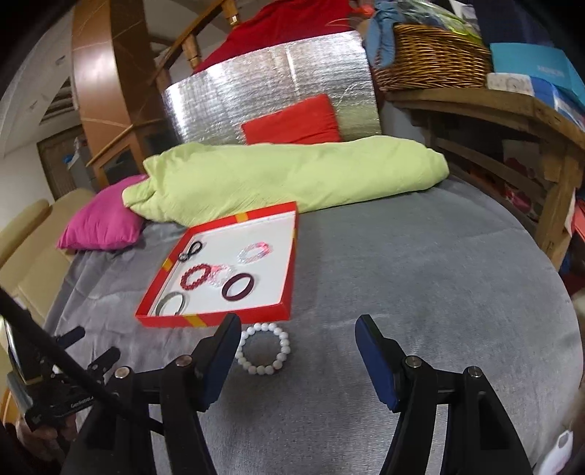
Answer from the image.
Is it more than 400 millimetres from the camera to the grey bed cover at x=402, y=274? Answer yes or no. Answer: no
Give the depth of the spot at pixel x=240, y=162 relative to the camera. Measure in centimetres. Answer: 47.0 centimetres
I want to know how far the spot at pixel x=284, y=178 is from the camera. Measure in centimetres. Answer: 46.0 centimetres
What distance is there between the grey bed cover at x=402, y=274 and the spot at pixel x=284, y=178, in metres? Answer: 0.316 metres
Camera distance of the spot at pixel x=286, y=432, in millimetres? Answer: 157 millimetres
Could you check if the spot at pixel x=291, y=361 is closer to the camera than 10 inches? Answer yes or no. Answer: yes
